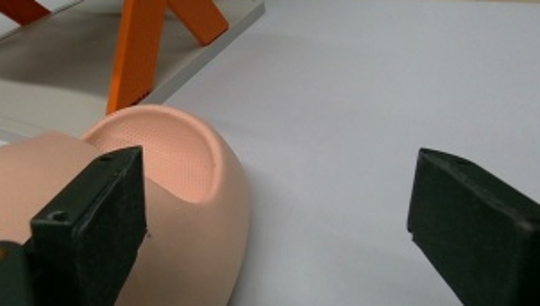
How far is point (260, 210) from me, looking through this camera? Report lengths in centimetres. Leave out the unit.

19

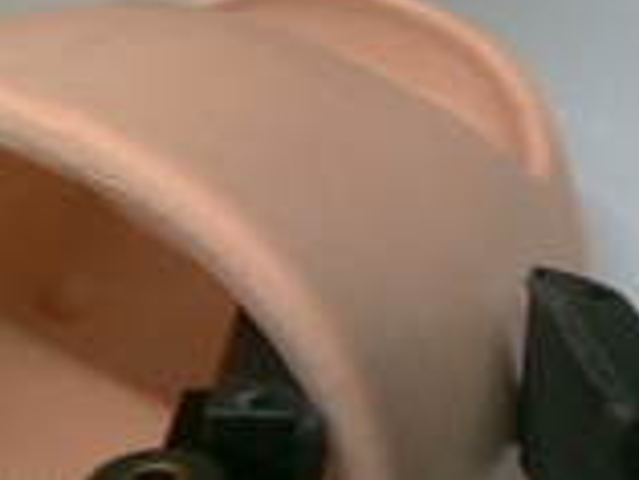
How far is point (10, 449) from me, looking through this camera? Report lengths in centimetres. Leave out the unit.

14

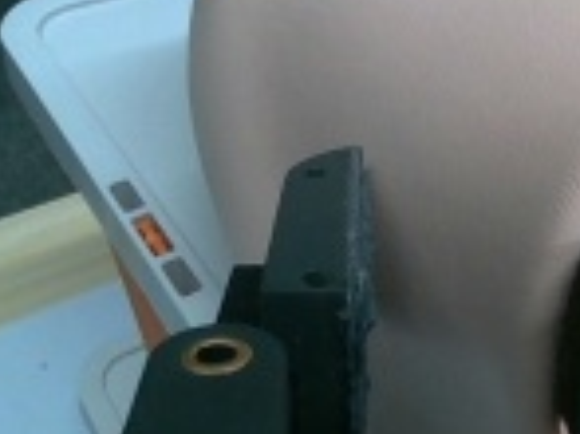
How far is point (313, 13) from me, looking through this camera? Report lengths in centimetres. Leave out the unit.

13

